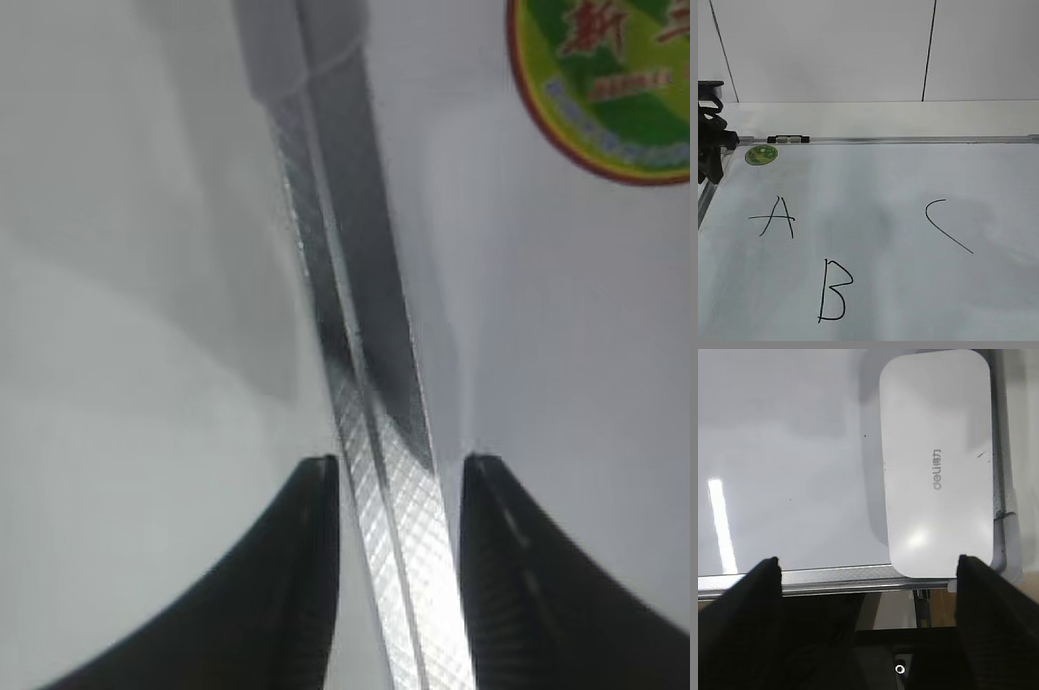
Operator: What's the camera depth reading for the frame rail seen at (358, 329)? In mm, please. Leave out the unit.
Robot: 128
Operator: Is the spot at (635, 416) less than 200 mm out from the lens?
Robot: Yes
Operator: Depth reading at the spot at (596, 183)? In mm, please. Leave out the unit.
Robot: 120
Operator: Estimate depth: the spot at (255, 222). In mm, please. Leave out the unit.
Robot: 122
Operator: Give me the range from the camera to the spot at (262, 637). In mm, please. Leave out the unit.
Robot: 70
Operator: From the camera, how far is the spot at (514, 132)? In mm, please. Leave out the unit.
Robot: 117
